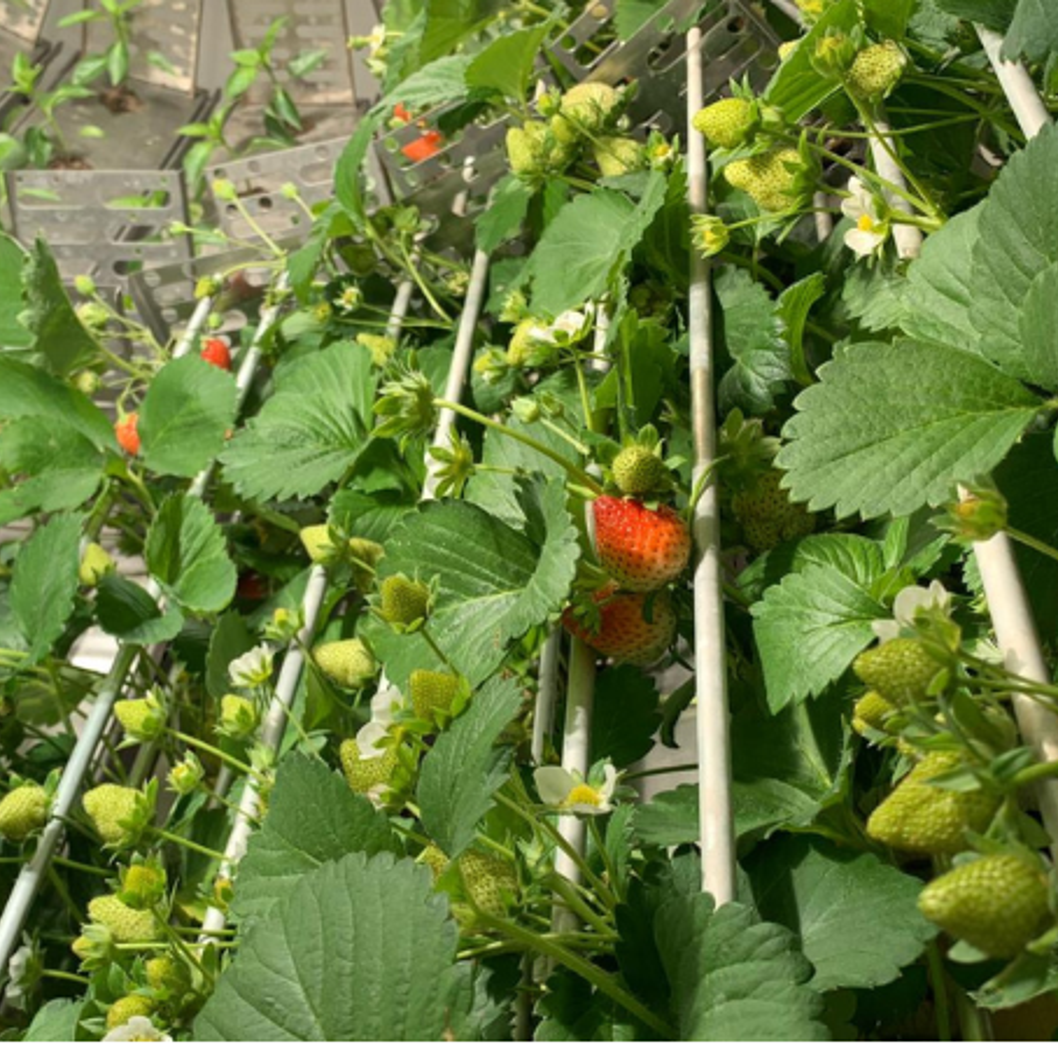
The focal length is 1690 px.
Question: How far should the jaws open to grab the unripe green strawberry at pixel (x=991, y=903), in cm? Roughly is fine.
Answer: roughly 2 centimeters

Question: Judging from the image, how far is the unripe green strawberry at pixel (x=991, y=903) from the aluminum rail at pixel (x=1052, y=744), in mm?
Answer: roughly 77 millimeters

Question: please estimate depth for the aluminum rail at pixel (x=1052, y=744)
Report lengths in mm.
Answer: roughly 459 millimeters

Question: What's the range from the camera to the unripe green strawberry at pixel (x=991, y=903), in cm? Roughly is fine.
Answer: roughly 40 centimeters

